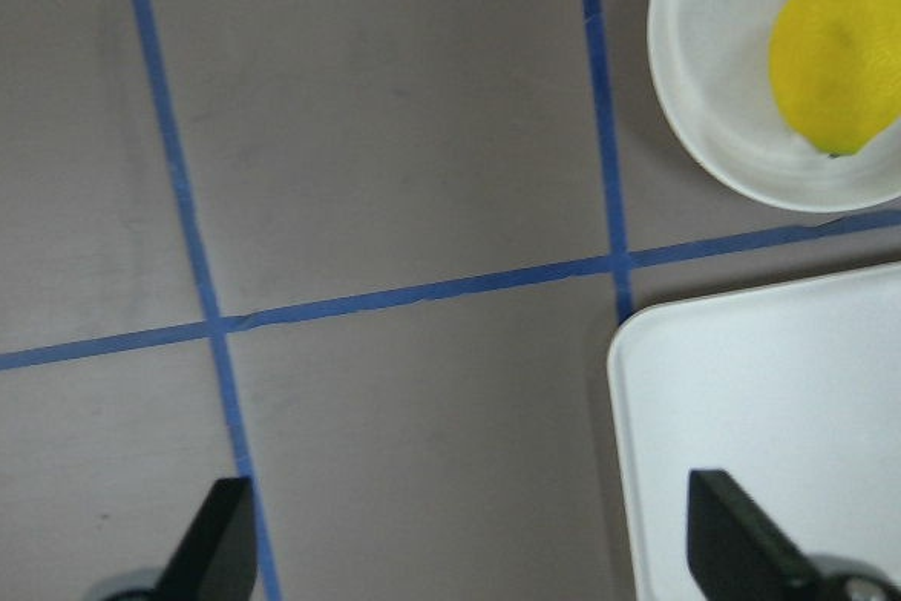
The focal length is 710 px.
Getting the TCP in line with the lemon takes 18.5 cm to the right and 12.2 cm up.
The along-axis distance from the fingertips to the lemon works out to 18.5 cm.
